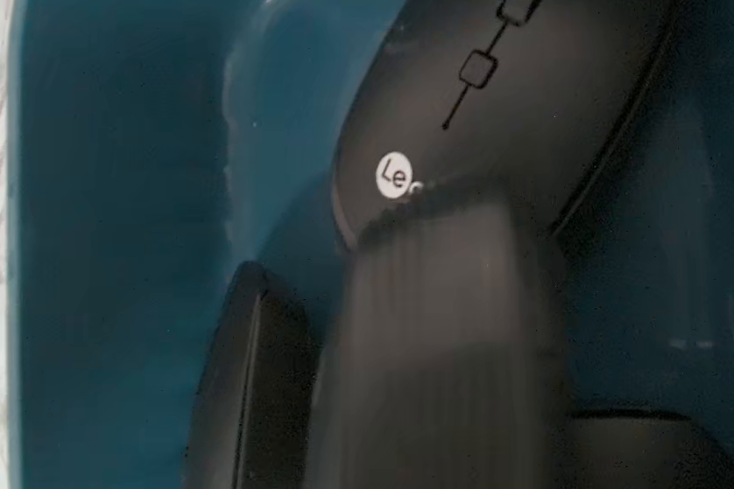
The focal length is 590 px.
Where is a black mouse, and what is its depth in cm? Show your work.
Pixel: (511, 70)
Endpoints: (398, 16), (624, 131)
Span in the image = √((624 − 398)² + (131 − 16)²) = 254 px
Real span ≈ 5.3 cm
Depth = focal length × real span ÷ span in the image = 590 × 5.3 ÷ 254 = 12.3 cm
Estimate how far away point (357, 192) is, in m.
0.129
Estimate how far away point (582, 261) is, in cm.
12.9
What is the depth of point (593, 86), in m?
0.111
